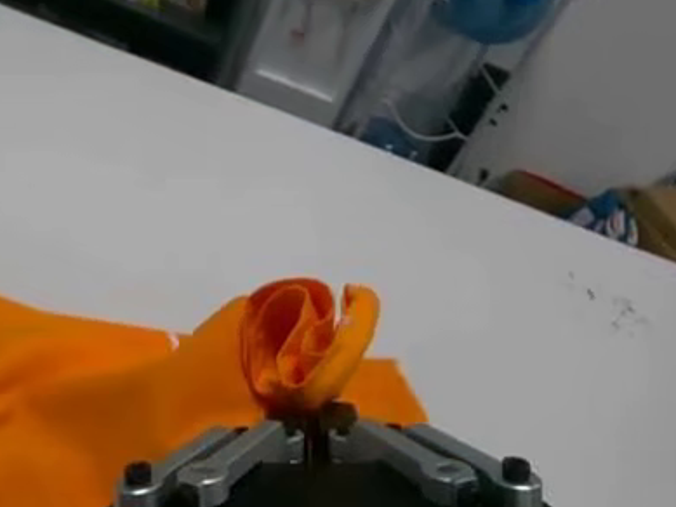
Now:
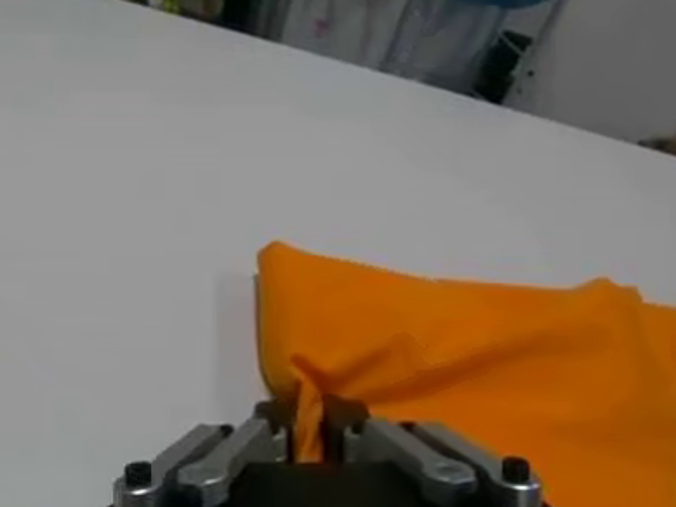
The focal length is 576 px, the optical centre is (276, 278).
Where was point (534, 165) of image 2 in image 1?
[390, 220]
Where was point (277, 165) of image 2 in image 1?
[85, 201]
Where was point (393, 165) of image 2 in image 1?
[222, 210]
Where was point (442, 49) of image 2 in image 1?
[424, 72]
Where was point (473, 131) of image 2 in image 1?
[340, 178]
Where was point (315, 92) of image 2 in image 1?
[178, 124]
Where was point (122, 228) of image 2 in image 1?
out of view
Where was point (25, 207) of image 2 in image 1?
out of view
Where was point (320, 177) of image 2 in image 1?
[128, 217]
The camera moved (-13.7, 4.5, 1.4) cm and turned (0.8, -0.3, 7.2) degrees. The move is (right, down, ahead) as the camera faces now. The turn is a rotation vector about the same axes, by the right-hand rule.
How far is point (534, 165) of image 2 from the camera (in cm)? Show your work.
Match in image 1: (390, 220)
Lens distortion: small
Corrected for the turn = (390, 220) rotated by (-0.8, 0.3, -7.2) degrees = (385, 214)
Parallax in x = 385 − 534 = -149 px
Pixels from centre = 385 − 276 = 109 px
Depth = (focal length × move right − pixels from centre × move ahead) ÷ parallax = (576 × (-13.7) − 109 × 1.4) ÷ (-149) = (-7891.2 − 152.6) ÷ (-149) = -8043.8 ÷ (-149) = 54.0 cm
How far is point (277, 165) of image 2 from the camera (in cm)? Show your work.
Match in image 1: (85, 201)
Lens distortion: small
Corrected for the turn = (85, 201) rotated by (-0.8, 0.3, -7.2) degrees = (81, 234)
Parallax in x = 81 − 277 = -196 px
Pixels from centre = 81 − 276 = -195 px
Depth = (focal length × move right − pixels from centre × move ahead) ÷ parallax = (576 × (-13.7) − (-195) × 1.4) ÷ (-196) = (-7891.2 − (-273)) ÷ (-196) = -7618.2 ÷ (-196) = 38.9 cm
